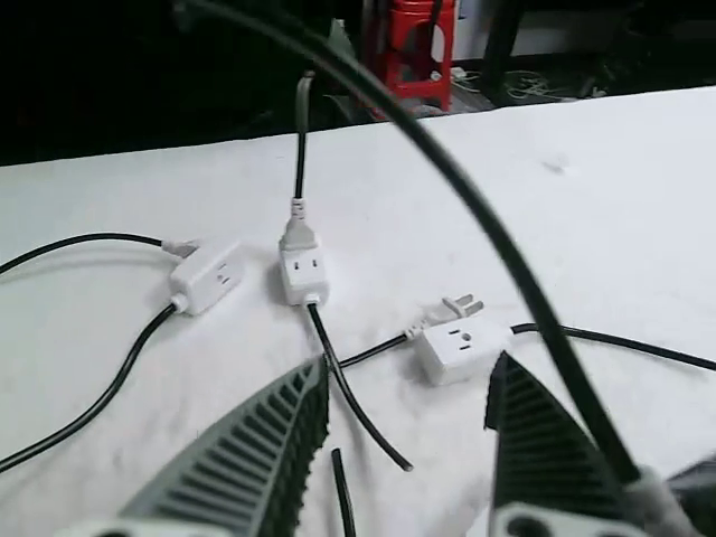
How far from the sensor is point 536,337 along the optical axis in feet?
1.022

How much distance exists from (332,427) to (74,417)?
0.438ft

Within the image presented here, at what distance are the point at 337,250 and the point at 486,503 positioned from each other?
19.2 centimetres

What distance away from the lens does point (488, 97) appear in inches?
78.97

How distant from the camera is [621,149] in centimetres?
48.0

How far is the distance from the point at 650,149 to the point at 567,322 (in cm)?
26.2

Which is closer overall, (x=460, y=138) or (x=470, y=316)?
(x=470, y=316)

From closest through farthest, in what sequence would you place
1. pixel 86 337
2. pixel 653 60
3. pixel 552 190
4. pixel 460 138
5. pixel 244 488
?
1. pixel 244 488
2. pixel 86 337
3. pixel 552 190
4. pixel 460 138
5. pixel 653 60

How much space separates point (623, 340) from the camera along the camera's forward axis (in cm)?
30.7

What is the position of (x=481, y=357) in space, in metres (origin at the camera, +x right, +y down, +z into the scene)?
(0.067, 0.048, 0.278)

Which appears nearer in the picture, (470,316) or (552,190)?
(470,316)

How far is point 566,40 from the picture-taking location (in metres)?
2.202

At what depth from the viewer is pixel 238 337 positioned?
304 mm

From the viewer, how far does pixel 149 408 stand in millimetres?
267

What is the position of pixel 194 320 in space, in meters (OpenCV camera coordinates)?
(-0.102, 0.031, 0.313)

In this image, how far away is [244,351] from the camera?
0.972ft

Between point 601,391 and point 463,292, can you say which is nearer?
point 601,391

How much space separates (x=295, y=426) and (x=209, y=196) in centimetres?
33.7

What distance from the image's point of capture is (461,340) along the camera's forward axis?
0.929ft

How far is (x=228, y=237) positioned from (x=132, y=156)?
186 millimetres

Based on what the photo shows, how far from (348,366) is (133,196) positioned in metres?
0.236

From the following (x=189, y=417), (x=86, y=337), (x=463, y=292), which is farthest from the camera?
(x=463, y=292)

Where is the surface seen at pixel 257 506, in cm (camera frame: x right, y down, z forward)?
(-1.6, 3.8, 8.2)
